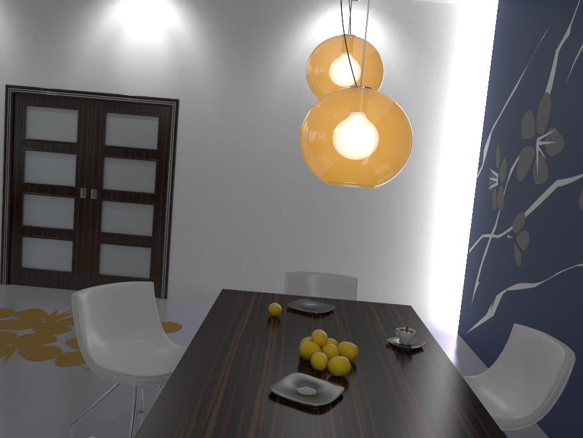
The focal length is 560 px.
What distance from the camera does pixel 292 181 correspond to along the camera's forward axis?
5.65 metres

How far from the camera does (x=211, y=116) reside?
5.59 meters

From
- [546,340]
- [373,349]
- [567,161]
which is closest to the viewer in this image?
[373,349]

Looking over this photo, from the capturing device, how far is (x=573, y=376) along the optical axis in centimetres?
324

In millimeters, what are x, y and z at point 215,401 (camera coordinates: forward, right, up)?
(1831, -250, -600)

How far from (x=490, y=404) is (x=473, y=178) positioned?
10.7 feet

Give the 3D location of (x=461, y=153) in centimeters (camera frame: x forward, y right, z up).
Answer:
(559, 171, 66)

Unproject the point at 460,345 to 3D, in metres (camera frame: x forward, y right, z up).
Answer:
(5.12, 1.56, -1.17)

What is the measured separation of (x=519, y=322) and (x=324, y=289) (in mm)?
1464

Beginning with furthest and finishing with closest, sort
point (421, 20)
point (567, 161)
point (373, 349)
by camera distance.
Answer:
point (421, 20) > point (567, 161) > point (373, 349)

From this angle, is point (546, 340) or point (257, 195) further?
point (257, 195)

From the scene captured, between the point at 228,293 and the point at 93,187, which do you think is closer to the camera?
the point at 228,293

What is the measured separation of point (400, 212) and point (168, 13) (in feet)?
10.0

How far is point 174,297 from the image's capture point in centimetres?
581

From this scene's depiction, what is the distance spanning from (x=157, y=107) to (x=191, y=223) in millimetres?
1221

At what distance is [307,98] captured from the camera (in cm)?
556

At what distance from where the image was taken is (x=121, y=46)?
5530 mm

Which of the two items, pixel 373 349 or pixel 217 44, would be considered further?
pixel 217 44

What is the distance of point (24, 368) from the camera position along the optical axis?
3805 millimetres

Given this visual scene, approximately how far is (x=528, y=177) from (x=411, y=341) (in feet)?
7.11

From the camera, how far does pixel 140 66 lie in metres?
5.55

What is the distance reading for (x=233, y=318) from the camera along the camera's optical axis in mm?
2753

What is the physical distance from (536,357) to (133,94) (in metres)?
4.41
